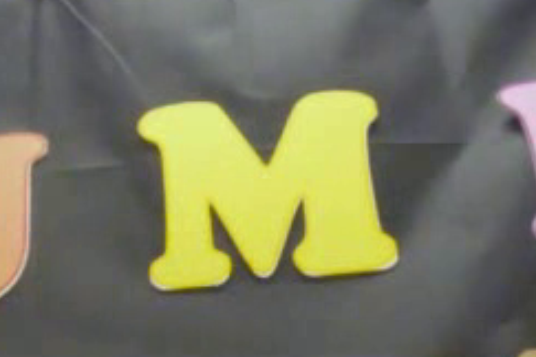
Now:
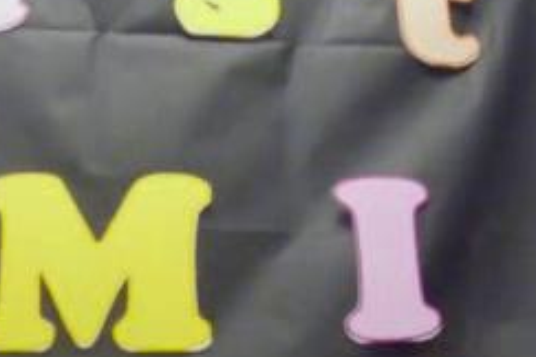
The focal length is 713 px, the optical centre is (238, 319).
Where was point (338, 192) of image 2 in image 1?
[503, 98]
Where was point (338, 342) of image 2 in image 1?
[528, 247]
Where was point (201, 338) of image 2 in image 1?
[388, 254]
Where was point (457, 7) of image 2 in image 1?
out of view
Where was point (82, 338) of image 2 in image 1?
[261, 266]
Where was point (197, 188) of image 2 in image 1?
[361, 103]
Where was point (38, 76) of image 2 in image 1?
[177, 12]
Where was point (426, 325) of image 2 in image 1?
out of view
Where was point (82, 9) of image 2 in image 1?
out of view
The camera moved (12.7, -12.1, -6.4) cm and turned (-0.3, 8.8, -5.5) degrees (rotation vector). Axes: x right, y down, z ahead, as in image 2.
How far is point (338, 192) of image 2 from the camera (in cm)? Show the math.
In image 1: (503, 98)
Lens distortion: too large to triangulate
Estimated depth ≈ 108.8 cm
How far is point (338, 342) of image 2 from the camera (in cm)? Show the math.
In image 1: (528, 247)
Lens distortion: too large to triangulate
Estimated depth ≈ 106.3 cm
